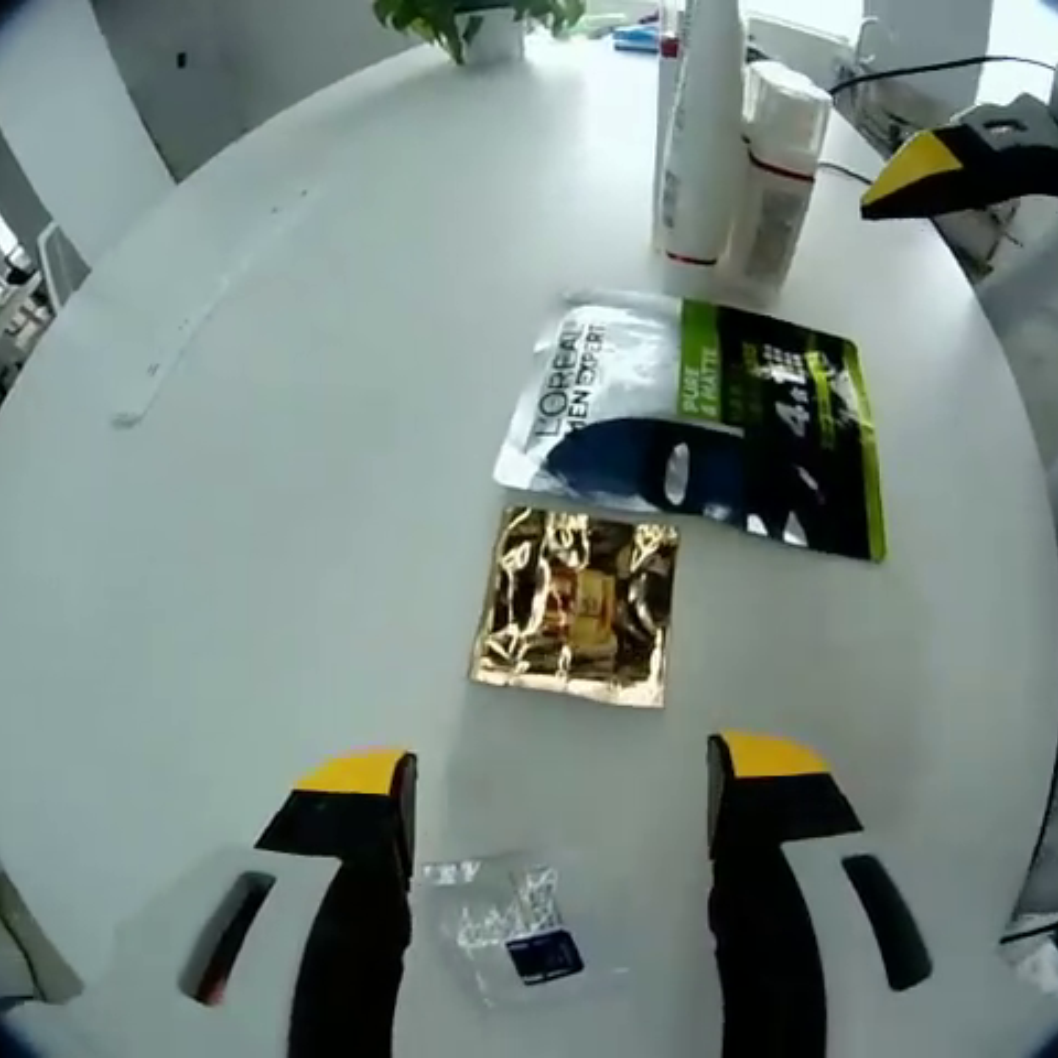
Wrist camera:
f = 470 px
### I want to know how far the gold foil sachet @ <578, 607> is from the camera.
15.5 cm

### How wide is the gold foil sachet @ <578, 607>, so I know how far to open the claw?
6.3 cm

